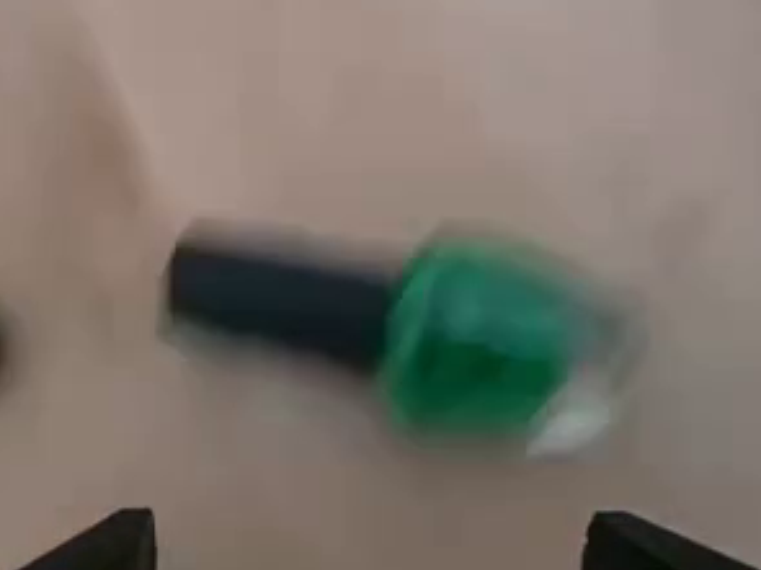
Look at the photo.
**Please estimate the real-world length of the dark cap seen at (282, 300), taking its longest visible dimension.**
2.9 cm, roughly.

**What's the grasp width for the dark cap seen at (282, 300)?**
About 1.2 cm, judging by the image.

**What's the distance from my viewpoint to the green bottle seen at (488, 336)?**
The camera is 9.9 cm from the green bottle seen at (488, 336).

